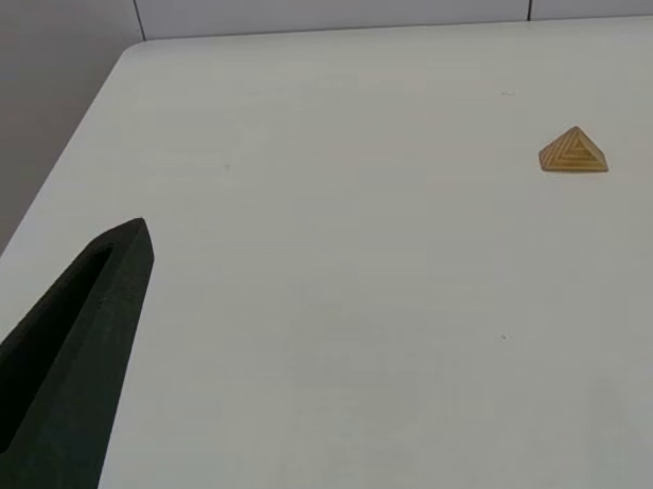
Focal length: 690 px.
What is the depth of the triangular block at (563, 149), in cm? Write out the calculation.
Actual size ≈ 4.1 cm
Edges: (542, 149), (599, 149)
Apparent size = 599 - 542 = 57 px
Distance from the camera = focal length * actual size / apparent size = 690 * 4.1 / 57 = 49.6 cm
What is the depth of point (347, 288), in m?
0.415
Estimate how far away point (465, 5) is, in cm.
68.7
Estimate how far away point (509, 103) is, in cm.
57.6
